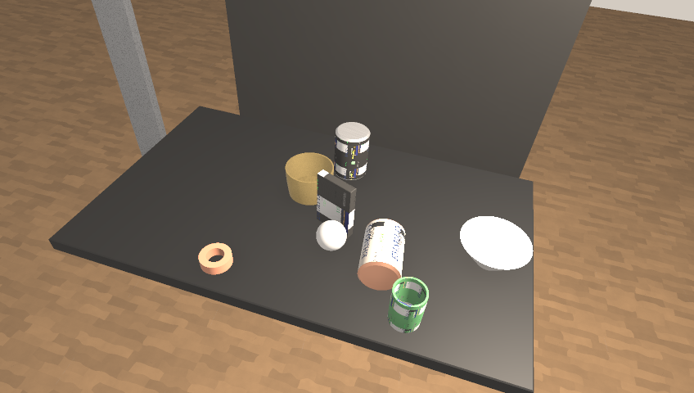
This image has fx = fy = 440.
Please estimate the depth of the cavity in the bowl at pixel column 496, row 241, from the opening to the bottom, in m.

0.051

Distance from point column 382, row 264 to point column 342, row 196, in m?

0.150

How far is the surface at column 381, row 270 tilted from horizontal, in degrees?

89

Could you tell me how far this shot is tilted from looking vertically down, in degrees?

48

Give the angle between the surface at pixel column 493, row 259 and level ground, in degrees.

0

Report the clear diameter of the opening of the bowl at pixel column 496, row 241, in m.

0.124

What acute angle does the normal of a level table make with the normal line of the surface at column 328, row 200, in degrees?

90

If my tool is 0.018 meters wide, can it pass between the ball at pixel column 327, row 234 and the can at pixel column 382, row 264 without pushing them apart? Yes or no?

yes

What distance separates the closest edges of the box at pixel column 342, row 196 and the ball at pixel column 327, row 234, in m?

0.006

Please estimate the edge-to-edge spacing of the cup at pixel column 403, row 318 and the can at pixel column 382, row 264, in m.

0.019

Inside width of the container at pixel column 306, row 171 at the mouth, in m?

0.094

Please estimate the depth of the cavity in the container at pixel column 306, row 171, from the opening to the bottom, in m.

0.058

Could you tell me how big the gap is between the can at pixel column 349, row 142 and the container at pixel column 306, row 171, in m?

0.028

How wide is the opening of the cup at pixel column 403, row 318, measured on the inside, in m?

0.050

